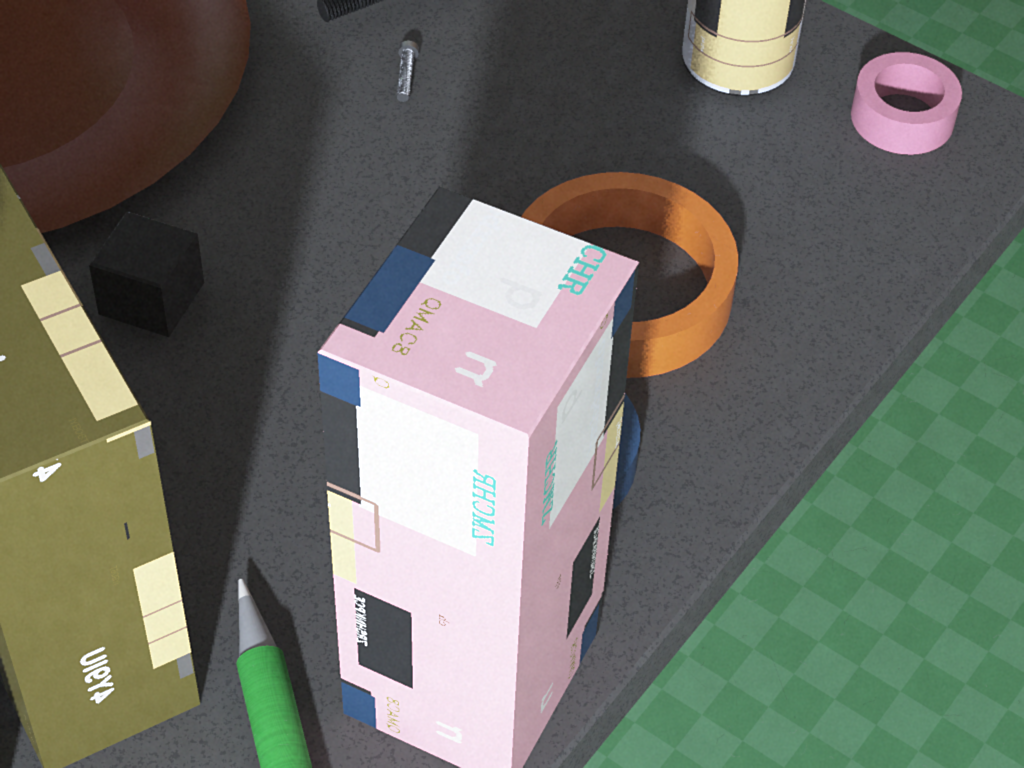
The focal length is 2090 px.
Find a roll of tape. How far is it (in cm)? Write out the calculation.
Location: (900, 123)
Edges: (855, 92), (956, 114)
Apparent span = √((956 − 855)² + (114 − 92)²) = 103 px
Physical span ≈ 4.6 cm
Depth = focal length × physical span ÷ apparent span = 2090 × 4.6 ÷ 103 = 93.3 cm
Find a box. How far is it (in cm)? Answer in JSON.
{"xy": [473, 476], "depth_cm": 60.8}
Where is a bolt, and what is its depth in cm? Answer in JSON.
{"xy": [406, 68], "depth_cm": 96.6}
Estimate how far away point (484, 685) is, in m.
0.695
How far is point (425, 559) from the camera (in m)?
0.654
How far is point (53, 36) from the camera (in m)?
0.978
